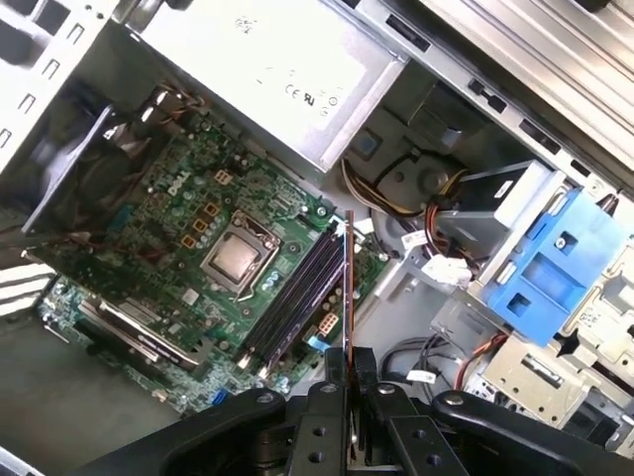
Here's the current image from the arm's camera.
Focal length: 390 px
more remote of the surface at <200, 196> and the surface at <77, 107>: surface at <200, 196>
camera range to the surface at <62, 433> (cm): 28.3
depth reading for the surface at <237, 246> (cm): 36.3
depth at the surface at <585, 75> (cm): 20.6
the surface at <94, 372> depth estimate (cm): 35.9
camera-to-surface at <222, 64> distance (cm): 21.8
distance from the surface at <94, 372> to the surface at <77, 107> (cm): 24.9
